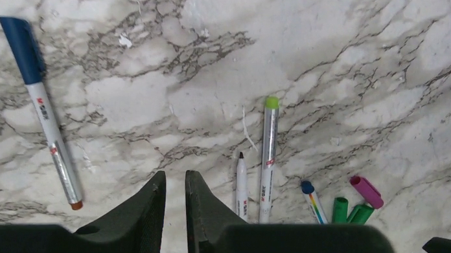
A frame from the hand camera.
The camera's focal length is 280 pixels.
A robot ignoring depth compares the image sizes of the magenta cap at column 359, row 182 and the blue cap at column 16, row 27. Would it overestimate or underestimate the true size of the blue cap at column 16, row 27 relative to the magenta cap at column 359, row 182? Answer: overestimate
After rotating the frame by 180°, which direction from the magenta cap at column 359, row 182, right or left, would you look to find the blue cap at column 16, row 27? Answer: right
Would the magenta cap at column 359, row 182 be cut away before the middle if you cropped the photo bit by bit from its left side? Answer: no
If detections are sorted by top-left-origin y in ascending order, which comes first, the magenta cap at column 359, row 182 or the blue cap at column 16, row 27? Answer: the blue cap
